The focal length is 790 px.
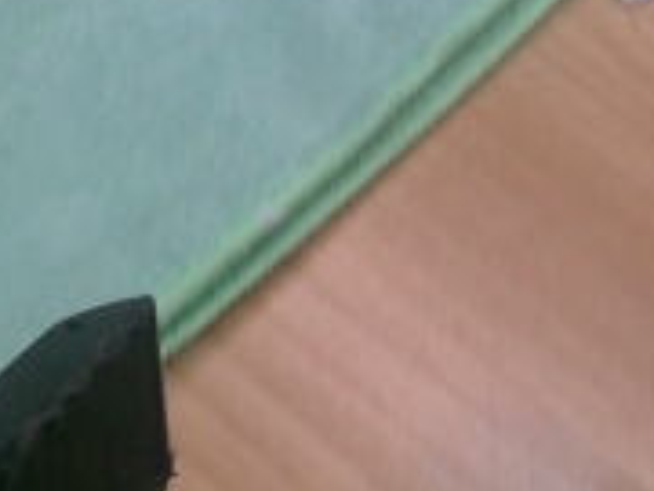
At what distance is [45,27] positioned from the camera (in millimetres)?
204

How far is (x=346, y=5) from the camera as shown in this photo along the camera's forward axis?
197 millimetres

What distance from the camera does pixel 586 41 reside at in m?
0.18

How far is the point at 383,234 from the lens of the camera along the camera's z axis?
0.16 m

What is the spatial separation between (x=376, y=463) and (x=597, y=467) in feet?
0.13

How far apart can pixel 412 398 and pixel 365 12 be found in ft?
0.32

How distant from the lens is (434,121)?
17.6cm

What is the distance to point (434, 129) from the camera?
175 millimetres

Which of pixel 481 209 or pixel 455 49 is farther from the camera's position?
pixel 455 49

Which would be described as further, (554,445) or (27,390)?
(554,445)

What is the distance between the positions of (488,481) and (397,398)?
22mm

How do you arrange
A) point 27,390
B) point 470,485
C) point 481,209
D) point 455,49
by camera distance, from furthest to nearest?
point 455,49 > point 481,209 > point 470,485 > point 27,390

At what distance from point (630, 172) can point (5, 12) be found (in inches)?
6.14

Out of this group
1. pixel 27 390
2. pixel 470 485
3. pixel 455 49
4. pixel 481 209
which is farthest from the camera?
pixel 455 49

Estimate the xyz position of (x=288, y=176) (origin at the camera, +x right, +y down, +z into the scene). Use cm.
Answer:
(-0.8, -1.4, 17.0)

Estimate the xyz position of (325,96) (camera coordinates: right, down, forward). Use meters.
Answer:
(0.000, -0.034, 0.182)

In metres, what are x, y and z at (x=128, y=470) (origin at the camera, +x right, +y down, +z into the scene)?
(-0.021, 0.024, 0.086)

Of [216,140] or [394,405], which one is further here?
[216,140]

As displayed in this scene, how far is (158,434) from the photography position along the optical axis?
9.4 cm

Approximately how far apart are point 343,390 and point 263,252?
33 millimetres

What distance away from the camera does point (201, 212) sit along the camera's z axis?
16.5 cm

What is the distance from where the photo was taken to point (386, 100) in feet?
0.58

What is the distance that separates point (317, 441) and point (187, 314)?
3.6 cm
